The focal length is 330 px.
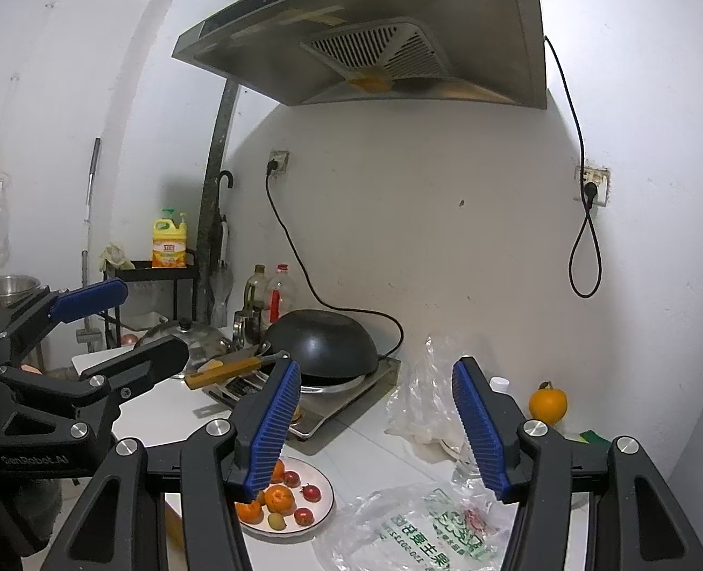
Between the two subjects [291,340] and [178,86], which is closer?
[291,340]

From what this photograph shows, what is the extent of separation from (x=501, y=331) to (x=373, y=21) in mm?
794

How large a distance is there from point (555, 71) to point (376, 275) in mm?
787

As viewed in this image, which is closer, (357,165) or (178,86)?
(357,165)

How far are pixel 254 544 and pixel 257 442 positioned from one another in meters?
0.424

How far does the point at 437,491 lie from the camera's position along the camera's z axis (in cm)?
45.4

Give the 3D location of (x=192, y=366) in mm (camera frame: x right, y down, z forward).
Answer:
(-436, 221, 815)

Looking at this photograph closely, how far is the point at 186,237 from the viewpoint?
1.209 meters

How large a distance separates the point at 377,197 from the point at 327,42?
463mm

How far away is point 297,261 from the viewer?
1098 mm

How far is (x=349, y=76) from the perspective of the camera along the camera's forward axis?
0.747 meters

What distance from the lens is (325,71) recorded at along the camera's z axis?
828 mm

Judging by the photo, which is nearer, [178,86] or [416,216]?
[416,216]

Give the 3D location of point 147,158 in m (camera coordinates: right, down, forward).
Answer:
(-0.829, -0.494, 1.074)

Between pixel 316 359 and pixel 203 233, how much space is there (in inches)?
32.39

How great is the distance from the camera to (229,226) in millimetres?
1281

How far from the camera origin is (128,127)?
96.2 cm

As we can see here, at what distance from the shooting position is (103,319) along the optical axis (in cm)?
110.8

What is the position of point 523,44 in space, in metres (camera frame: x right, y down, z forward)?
(0.307, -0.444, 0.426)

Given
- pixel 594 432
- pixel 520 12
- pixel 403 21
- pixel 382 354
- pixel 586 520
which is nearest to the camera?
pixel 520 12

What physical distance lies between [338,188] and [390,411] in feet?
2.205

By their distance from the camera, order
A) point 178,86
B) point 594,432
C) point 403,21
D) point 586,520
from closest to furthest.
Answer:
point 586,520 < point 403,21 < point 594,432 < point 178,86

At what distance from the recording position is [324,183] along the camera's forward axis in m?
1.028
